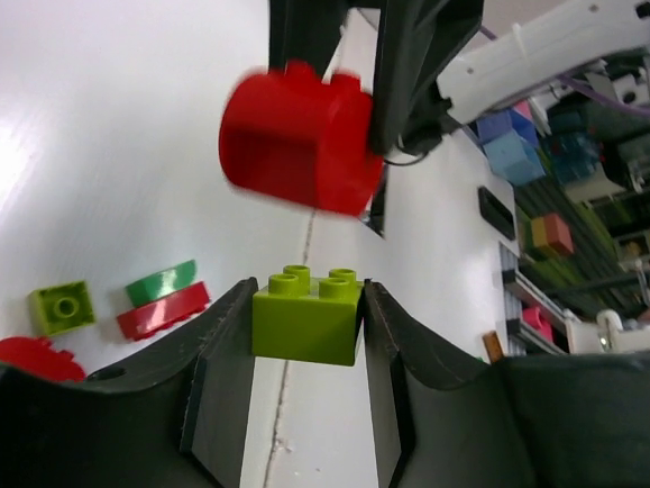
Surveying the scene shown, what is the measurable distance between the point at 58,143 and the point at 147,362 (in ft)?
1.07

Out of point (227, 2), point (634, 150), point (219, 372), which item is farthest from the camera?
point (634, 150)

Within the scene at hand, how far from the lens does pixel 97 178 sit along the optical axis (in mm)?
353

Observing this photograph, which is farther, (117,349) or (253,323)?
(117,349)

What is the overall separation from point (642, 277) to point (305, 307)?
3.19 m

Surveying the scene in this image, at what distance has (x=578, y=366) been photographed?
0.111ft

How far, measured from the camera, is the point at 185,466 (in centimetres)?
7.0

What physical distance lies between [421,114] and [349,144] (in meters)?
0.39

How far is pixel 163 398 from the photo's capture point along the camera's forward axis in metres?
0.06

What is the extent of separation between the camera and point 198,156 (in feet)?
1.41

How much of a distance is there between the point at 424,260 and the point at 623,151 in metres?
5.40

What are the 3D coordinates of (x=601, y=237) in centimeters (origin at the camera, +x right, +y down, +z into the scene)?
(318.7, -7.1, 499.7)

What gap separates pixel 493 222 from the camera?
923mm

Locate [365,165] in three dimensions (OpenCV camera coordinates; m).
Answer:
(0.013, -0.026, 0.144)

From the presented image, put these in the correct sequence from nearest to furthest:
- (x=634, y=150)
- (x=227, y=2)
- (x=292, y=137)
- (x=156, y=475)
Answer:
(x=156, y=475)
(x=292, y=137)
(x=227, y=2)
(x=634, y=150)

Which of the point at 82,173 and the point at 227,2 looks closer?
the point at 82,173

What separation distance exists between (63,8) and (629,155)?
5.85 meters

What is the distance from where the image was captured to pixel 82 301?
11.94 inches

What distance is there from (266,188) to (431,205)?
0.66 m

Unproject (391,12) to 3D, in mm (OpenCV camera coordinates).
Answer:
(20, -70, 131)

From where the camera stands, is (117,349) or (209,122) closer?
(117,349)

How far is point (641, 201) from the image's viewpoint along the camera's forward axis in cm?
494.5

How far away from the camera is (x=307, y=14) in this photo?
0.16 metres
